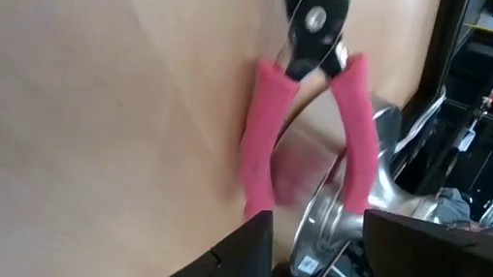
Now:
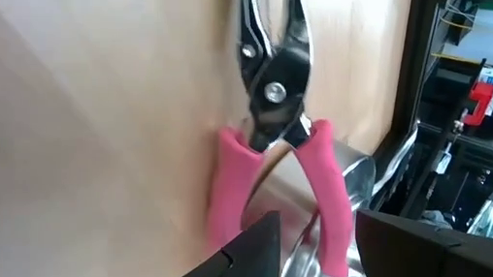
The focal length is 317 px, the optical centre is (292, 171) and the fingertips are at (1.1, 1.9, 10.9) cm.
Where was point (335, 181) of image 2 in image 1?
[367, 115]
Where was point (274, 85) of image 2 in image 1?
[315, 11]
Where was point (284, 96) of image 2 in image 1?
[324, 23]
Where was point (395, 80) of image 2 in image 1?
[425, 46]
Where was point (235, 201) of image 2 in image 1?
[267, 133]
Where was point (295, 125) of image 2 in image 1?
[333, 54]
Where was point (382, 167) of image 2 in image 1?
[407, 126]
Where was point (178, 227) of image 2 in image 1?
[214, 155]
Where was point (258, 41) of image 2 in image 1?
out of view
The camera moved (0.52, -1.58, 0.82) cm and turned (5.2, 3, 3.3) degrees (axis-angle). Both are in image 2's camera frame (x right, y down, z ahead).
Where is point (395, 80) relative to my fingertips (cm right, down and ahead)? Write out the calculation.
In image 1: (425, 46)
Lens distortion: small
Without the rotation = (425, 46) rotated by (-5.2, -3, -3.3) degrees = (396, 74)
Disparity in y = 74 - 80 = -6 px, too small to triangulate
Estimated depth ≈ 30.7 cm
Right of the camera = (x - centre x) · depth / focal length = (395 - 292) · 30.7 / 317 = 10.0 cm
Down from the camera = (y - centre y) · depth / focal length = (80 - 171) · 30.7 / 317 = -8.8 cm
Offset = (right, down, depth) - fingertips = (10.0, -8.8, 30.7) - (1.1, 1.9, 10.9) = (8.9, -10.7, 19.8) cm
Would the fingertips close on that exact spot? no
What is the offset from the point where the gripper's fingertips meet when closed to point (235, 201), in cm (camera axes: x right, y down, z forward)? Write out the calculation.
In image 1: (267, 133)
Lens distortion: small
Without the rotation = (267, 133) rotated by (-5.2, -3, -3.3) degrees = (249, 164)
Disparity in y = 164 - 201 = -37 px
Pixels from centre = 164 - 171 = -7 px
Depth = (focal length · move down - pixels from centre · move ahead) / disparity = (317 · (-1.58) - (-7) · 0.82) / (-37) = (-500.86 - (-5.74)) / (-37) = -495.12 / (-37) = 13.4 cm
Right of the camera = (x - centre x) · depth / focal length = (235 - 292) · 13.4 / 317 = -2.4 cm
Down from the camera = (y - centre y) · depth / focal length = (201 - 171) · 13.4 / 317 = 1.3 cm
Offset = (right, down, depth) - fingertips = (-2.4, 1.3, 13.4) - (1.1, 1.9, 10.9) = (-3.5, -0.6, 2.5) cm
Would the fingertips close on that exact spot? no
